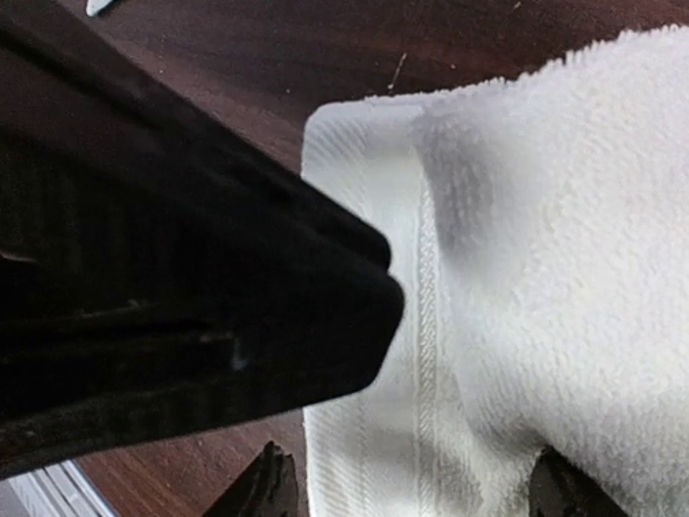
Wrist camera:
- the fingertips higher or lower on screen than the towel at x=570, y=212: Lower.
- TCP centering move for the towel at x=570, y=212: Right by 2.6cm, up by 5.9cm.
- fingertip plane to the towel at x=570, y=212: 0.6cm.
